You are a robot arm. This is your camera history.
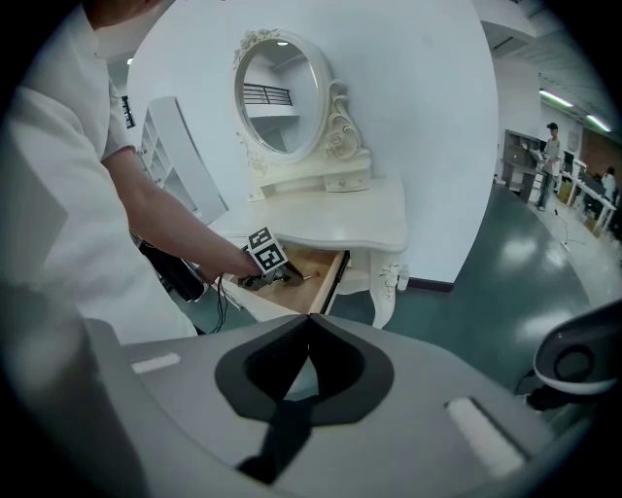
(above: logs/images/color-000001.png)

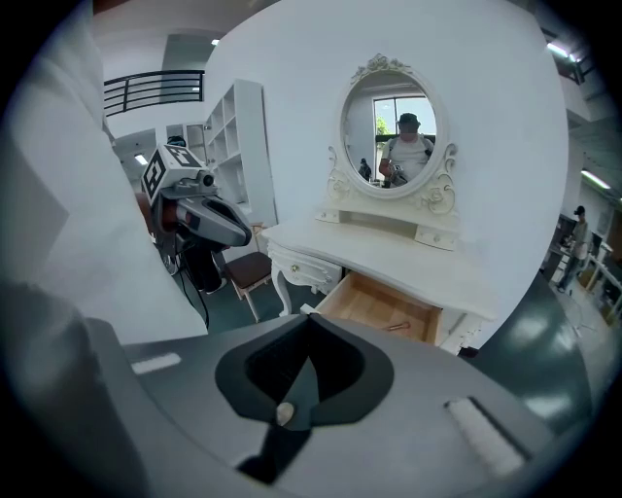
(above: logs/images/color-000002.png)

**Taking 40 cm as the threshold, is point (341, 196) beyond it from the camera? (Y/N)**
Y

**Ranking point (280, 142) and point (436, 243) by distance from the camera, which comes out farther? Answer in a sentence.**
When point (280, 142) and point (436, 243) are compared by camera distance, the farther is point (280, 142).

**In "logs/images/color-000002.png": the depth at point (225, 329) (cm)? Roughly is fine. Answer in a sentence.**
The distance from the camera to point (225, 329) is 103 cm.

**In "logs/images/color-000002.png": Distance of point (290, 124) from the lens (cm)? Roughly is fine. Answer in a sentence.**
Looking through the camera, point (290, 124) is about 90 cm away.

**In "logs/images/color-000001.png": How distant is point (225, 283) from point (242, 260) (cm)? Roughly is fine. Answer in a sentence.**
The segment joining point (242, 260) and point (225, 283) has a length of 15 cm.

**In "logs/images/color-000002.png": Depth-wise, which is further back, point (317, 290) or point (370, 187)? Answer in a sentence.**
Of point (317, 290) and point (370, 187), the one farther from the camera is point (317, 290).

